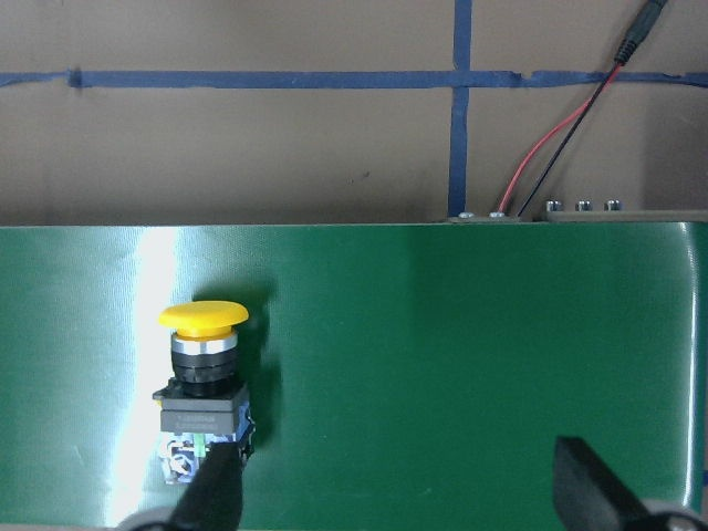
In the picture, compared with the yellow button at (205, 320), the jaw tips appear lower.
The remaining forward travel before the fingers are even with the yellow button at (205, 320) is 2.9 inches.
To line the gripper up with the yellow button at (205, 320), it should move 3.1 inches to the left and 1.0 inches up.
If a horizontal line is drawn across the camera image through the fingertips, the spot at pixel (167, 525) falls below it.
